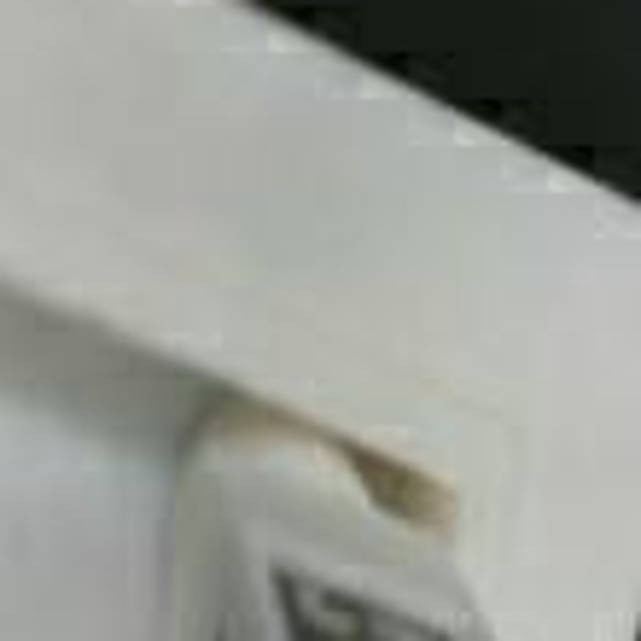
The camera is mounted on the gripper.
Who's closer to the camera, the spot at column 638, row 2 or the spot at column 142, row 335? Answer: The spot at column 142, row 335.
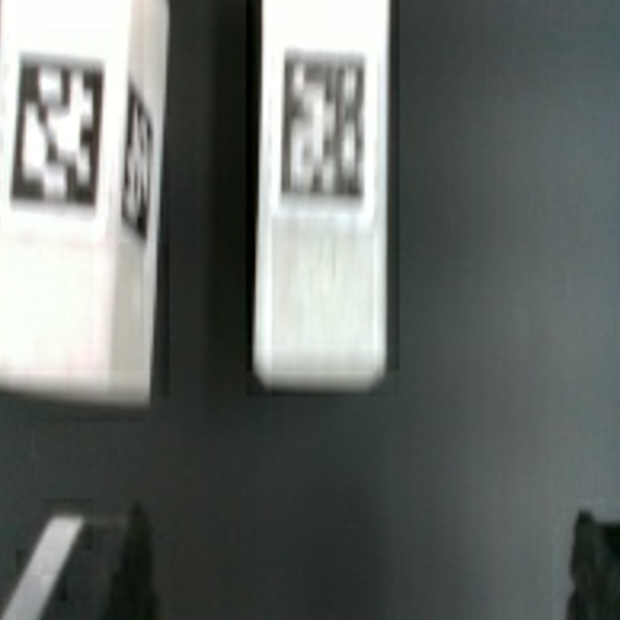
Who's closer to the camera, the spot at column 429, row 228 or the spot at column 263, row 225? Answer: The spot at column 263, row 225.
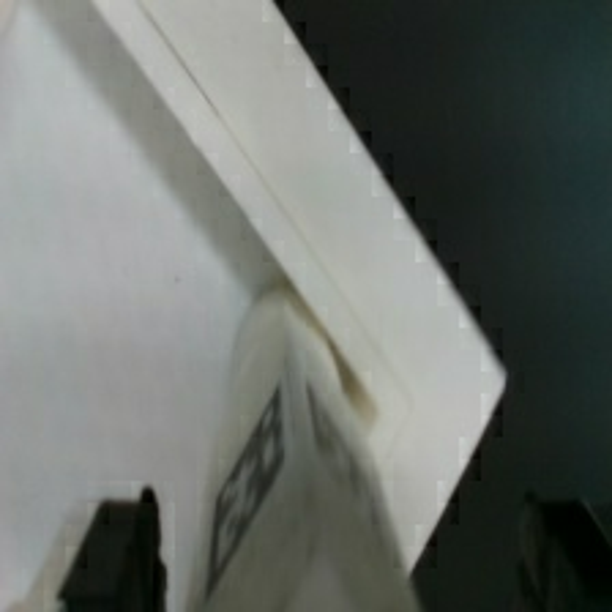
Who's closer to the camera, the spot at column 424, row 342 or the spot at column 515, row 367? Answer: The spot at column 424, row 342.
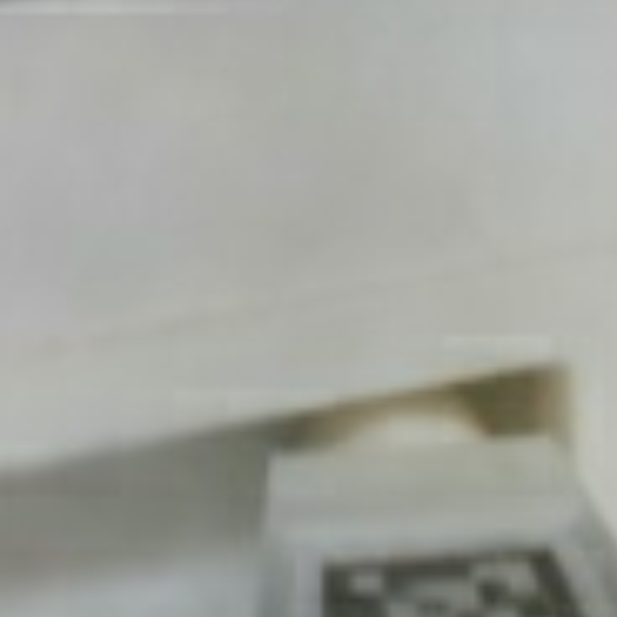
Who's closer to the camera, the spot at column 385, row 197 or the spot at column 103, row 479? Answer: The spot at column 385, row 197.
